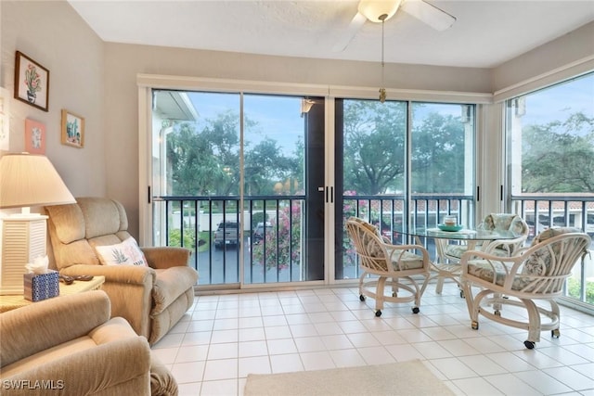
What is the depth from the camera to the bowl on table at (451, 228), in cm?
285.4
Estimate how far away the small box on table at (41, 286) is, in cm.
151.0
